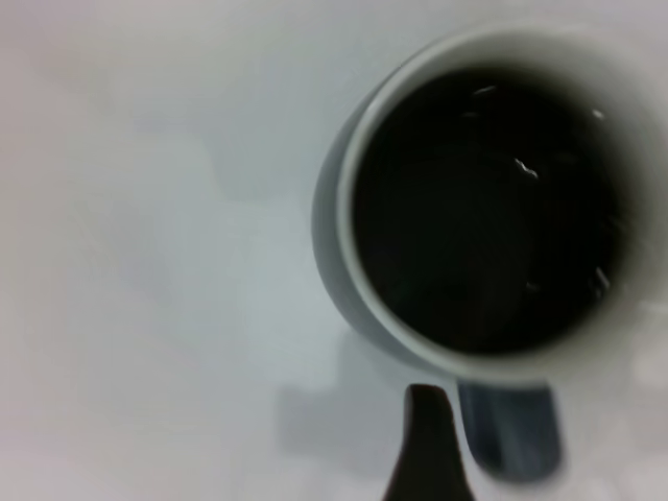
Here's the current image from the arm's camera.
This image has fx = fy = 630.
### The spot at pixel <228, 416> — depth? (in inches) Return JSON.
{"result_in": 9.5}

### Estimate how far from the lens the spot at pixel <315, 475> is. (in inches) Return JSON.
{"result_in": 9.6}

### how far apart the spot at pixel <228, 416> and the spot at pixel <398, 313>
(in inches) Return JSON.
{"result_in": 3.0}

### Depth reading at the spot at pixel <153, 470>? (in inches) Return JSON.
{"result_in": 9.5}

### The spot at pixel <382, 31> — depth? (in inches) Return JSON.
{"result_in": 9.4}

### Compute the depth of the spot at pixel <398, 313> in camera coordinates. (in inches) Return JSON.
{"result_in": 9.6}

